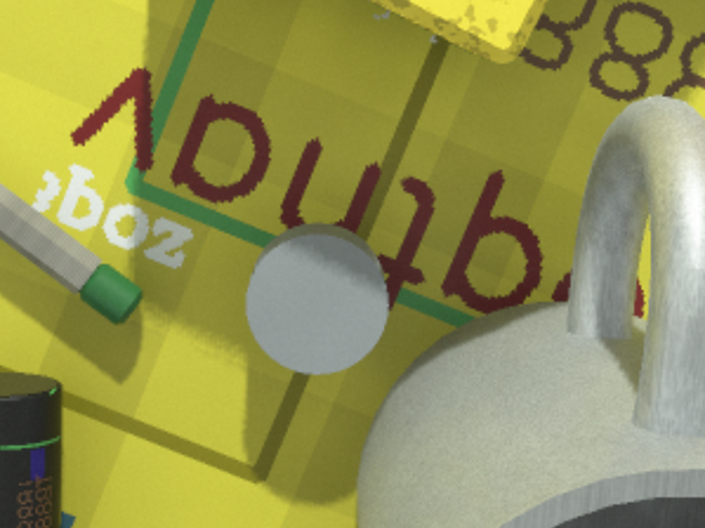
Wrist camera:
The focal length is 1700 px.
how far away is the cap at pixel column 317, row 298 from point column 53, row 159 About 4.9 centimeters
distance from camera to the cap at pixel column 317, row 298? About 26.5 centimeters
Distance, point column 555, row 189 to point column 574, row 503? About 10.4 centimeters
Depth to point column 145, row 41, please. About 27.2 centimeters
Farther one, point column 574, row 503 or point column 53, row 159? Point column 53, row 159
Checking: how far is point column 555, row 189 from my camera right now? About 27.7 centimeters
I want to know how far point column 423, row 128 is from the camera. About 27.5 centimeters
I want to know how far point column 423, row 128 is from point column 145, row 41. About 4.7 centimeters
